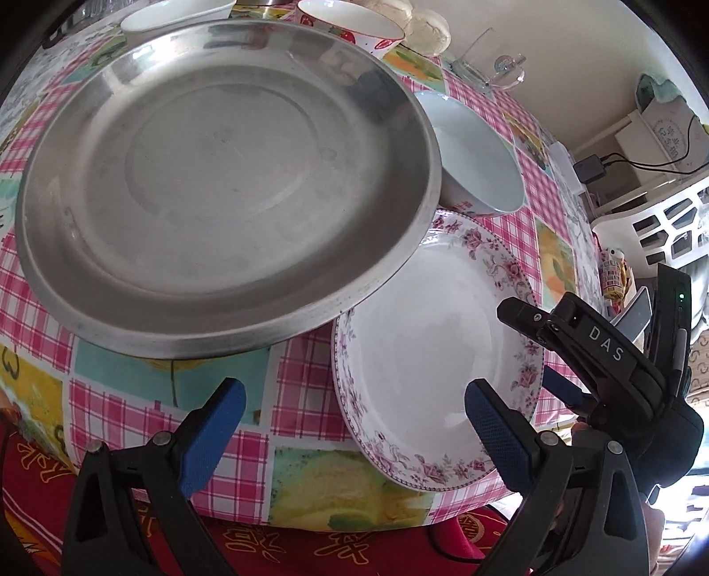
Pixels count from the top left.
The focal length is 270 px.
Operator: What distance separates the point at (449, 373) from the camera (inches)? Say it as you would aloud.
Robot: Seven inches
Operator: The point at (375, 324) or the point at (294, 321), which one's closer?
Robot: The point at (294, 321)
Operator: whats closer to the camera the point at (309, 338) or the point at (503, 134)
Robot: The point at (309, 338)
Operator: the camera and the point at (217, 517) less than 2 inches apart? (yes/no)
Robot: No
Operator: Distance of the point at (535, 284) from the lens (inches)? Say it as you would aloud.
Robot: Ten inches
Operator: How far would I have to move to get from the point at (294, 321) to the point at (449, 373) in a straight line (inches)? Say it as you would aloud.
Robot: Five inches
